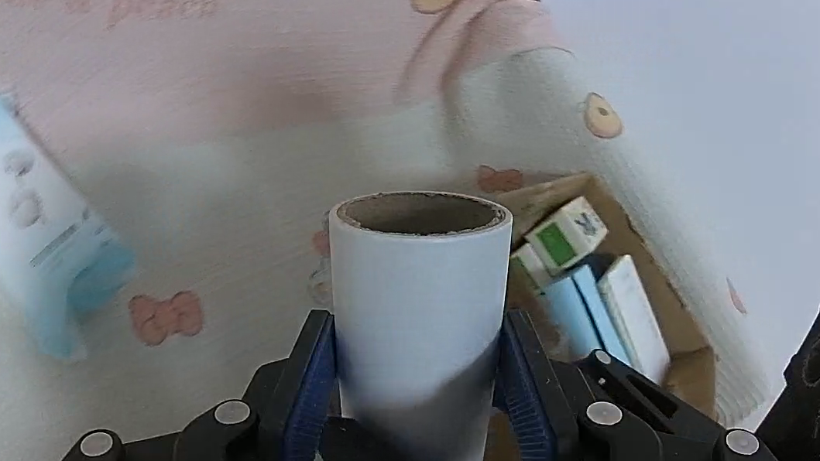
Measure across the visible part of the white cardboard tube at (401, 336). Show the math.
Real size ≈ 3.8 cm
Opposite edges: (336, 330), (496, 347)
Size in the image = √((496 - 336)² + (347 - 330)²) = 161 px
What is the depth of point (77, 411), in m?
0.195
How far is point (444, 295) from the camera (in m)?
0.097
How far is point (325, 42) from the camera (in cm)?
48.6
